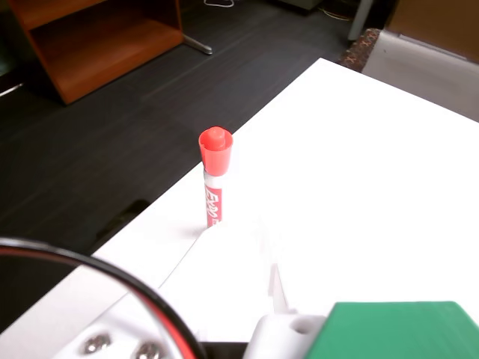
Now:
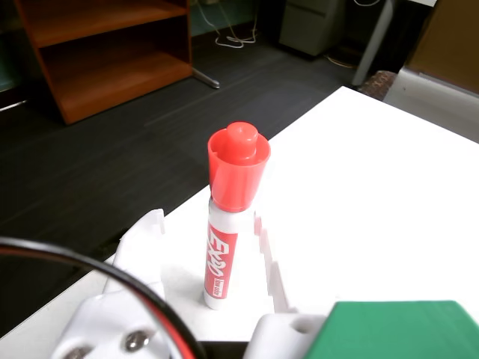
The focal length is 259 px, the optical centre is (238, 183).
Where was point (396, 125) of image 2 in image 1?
[363, 94]
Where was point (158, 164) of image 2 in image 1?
[159, 138]
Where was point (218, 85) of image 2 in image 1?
[210, 51]
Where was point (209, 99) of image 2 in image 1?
[202, 66]
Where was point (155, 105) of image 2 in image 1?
[149, 77]
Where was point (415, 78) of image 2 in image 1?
[394, 40]
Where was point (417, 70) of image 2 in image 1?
[397, 32]
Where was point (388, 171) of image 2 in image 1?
[351, 136]
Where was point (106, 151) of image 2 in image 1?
[108, 128]
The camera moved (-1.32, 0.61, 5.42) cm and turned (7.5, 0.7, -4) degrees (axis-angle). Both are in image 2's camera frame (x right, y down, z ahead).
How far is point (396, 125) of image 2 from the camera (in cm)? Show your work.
Same point in image 1: (363, 94)
Lens distortion: small
Without the rotation = (363, 94) rotated by (-7.5, -0.7, 4) degrees = (360, 139)
Parallax in x = 360 − 396 = -36 px
Pixels from centre = 360 − 238 = 122 px
Depth = (focal length × move right − pixels from centre × move ahead) ÷ parallax = (259 × (-1.32) − 122 × 5.42) ÷ (-36) = (-341.88 − 661.24) ÷ (-36) = -1003.12 ÷ (-36) = 27.9 cm
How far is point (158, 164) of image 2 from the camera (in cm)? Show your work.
Same point in image 1: (159, 138)
Lens distortion: small
Without the rotation = (159, 138) rotated by (-7.5, -0.7, 4) degrees = (159, 167)
Parallax in y = 167 − 164 = 3 px, too small to triangulate
Depth ≈ 104.6 cm
